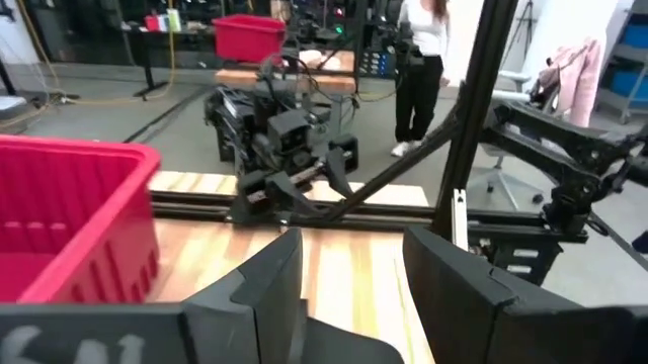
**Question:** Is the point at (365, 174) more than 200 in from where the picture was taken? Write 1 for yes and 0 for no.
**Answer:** 0

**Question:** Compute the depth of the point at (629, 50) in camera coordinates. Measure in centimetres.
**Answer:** 424.0 cm.

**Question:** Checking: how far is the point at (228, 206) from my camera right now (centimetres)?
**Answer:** 69.1 cm.

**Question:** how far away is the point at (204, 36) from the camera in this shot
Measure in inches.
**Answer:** 158.6 in.

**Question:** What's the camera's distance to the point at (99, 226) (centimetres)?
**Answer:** 32.6 cm.

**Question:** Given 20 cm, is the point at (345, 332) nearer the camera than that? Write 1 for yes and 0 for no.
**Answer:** 0

